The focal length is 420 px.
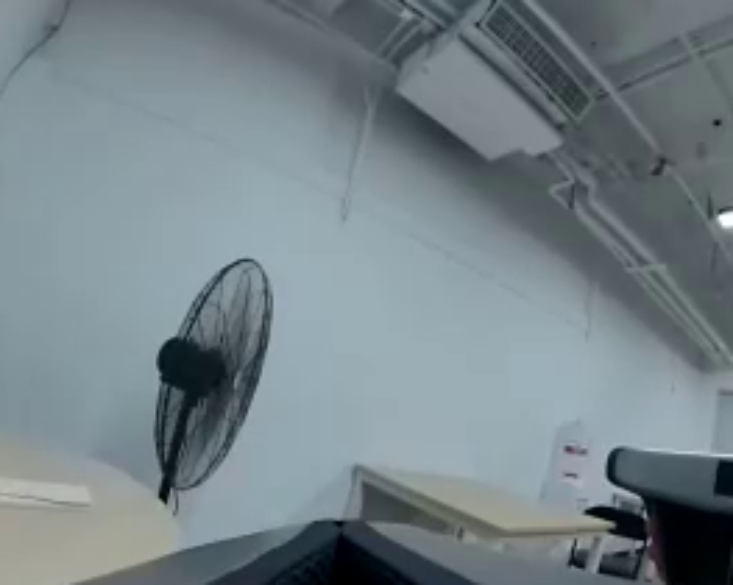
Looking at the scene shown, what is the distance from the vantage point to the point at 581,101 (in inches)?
91.47

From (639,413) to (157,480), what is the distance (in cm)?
460.8

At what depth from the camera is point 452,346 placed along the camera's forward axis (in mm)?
2733

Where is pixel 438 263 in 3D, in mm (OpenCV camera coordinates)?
(475, -193, 2742)

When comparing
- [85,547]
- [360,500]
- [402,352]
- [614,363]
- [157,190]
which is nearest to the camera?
[85,547]

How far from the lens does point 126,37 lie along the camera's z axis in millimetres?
1844

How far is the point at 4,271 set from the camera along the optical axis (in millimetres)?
1487

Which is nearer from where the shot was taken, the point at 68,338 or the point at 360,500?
the point at 68,338

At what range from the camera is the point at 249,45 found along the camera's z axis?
2193 mm

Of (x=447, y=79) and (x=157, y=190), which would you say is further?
(x=447, y=79)

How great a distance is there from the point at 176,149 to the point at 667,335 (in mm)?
5469

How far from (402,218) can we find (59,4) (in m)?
2.30

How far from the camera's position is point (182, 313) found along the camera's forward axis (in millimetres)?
1895

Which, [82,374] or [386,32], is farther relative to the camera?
[386,32]

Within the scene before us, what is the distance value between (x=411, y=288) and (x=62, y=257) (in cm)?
191.4

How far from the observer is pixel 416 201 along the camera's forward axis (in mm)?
2701

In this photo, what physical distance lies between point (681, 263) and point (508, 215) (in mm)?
2512

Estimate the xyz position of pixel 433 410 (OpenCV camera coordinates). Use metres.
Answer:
(0.428, 0.749, 2.596)

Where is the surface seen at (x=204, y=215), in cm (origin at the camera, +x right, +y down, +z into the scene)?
(-80.2, -38.9, 199.5)

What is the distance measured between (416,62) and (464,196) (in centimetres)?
97.1

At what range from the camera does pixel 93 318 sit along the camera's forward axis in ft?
5.51

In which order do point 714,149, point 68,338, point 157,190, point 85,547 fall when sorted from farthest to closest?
point 714,149 > point 157,190 > point 68,338 > point 85,547

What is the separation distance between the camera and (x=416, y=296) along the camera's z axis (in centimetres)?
261.9
